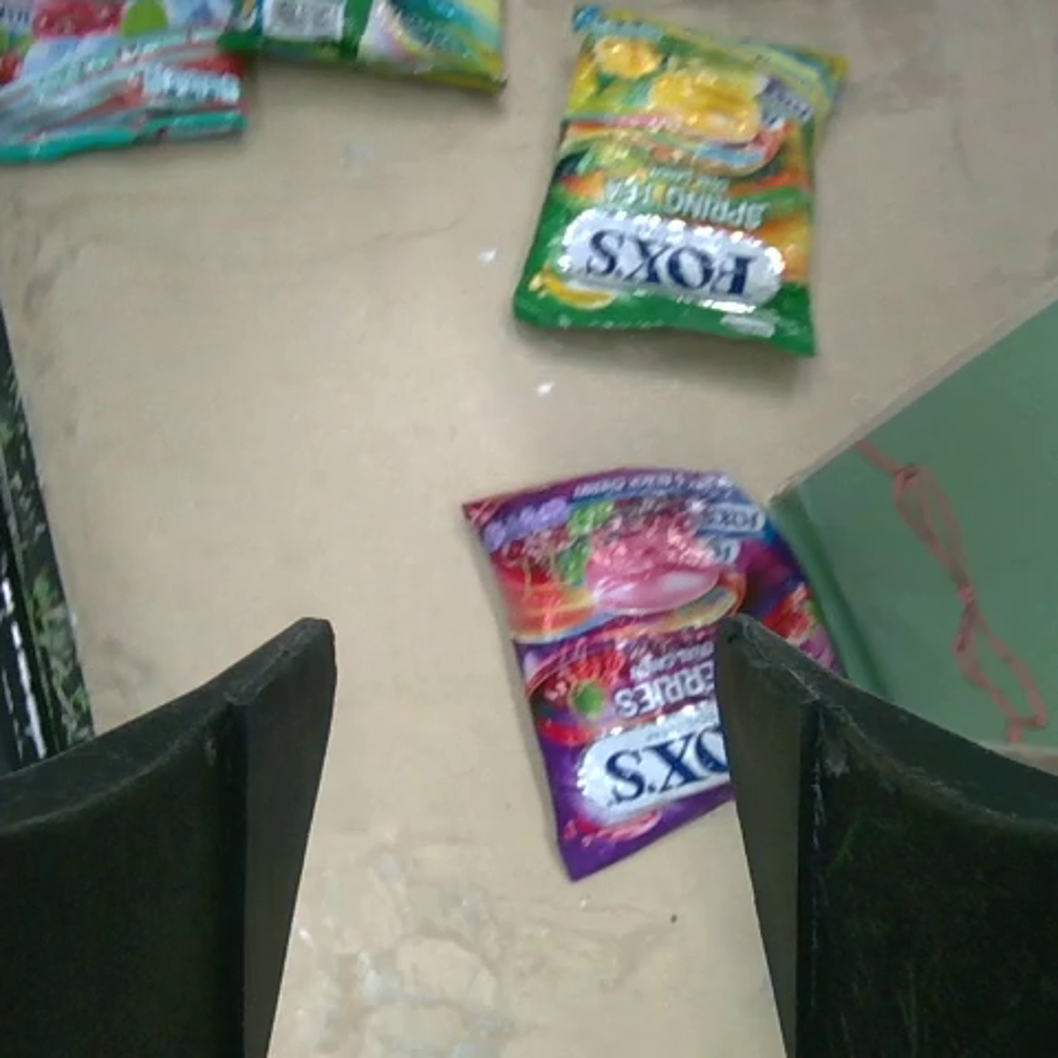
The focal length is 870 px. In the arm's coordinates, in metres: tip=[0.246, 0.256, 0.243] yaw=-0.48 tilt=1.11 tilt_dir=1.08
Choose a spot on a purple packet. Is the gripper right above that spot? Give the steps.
Purple packet: at (620, 567)
Where the gripper would land: (517, 691)
Error right in the image ≈ 0.040 m
Error up in the image ≈ 0.046 m
Image right, in the arm's axes = (cos(yaw), sin(yaw)) = (cos(-0.48), sin(-0.48)) = (0.887, -0.462)
Image up, in the arm's axes = (-sin(yaw), cos(yaw)) = (0.462, 0.887)
Move = error right · image right + error up · image up = 0.040 · (0.887, -0.462) + 0.046 · (0.462, 0.887) = (0.057, 0.022) m
Target = tip + move = (0.246, 0.256) + (0.057, 0.022) = (0.303, 0.278) m
Length of the move = √(0.057² + 0.022²) = 0.061 m
Lined up (within 0.02 m)? 0.061 ≥ 0.02, so no
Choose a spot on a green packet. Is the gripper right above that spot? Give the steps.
Green packet: at (444, 42)
Where the gripper would land: (517, 691)
Error right in the image ≈ -0.035 m
Error up in the image ≈ 0.299 m
Image right, in the arm's axes = (cos(yaw), sin(yaw)) = (cos(-0.48), sin(-0.48)) = (0.887, -0.462)
Image up, in the arm's axes = (-sin(yaw), cos(yaw)) = (0.462, 0.887)
Move = error right · image right + error up · image up = -0.035 · (0.887, -0.462) + 0.299 · (0.462, 0.887) = (0.107, 0.281) m
Target = tip + move = (0.246, 0.256) + (0.107, 0.281) = (0.353, 0.537) m
Length of the move = √(0.107² + 0.281²) = 0.301 m
Lined up (within 0.02 m)? 0.301 ≥ 0.02, so no
